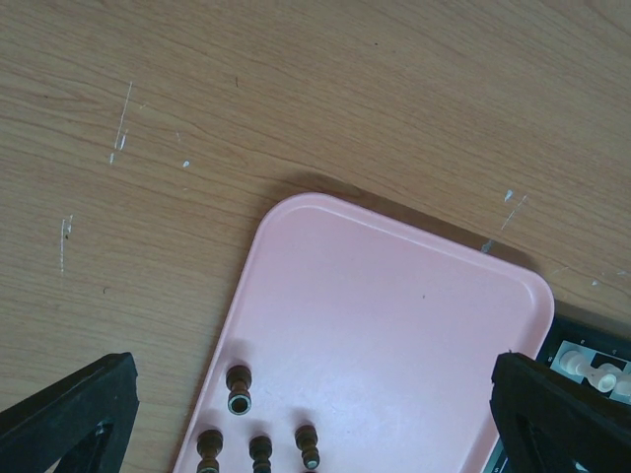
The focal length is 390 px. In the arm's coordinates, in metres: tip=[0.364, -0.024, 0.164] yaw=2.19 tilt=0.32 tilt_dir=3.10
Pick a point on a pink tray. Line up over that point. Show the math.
Pink tray: at (369, 324)
Going straight down, the gripper lands at: (266, 253)
Error right in the picture ≈ 0.068 m
Error up in the picture ≈ -0.053 m
Picture right, in the arm's axes = (cos(yaw), sin(yaw)) = (cos(2.19), sin(2.19)) = (-0.580, 0.814)
Picture up, in the arm's axes = (-sin(yaw), cos(yaw)) = (-0.814, -0.580)
Move = error right × picture right + error up × picture up = 0.068 × (-0.580, 0.814) + (-0.053) × (-0.814, -0.580) = (0.004, 0.086) m
Target = tip + move = (0.364, -0.024) + (0.004, 0.086) = (0.368, 0.062) m
Distance to move = √(0.004² + 0.086²) = 0.086 m
Lined up before the move (within 0.02 m)? 0.086 ≥ 0.02, so no
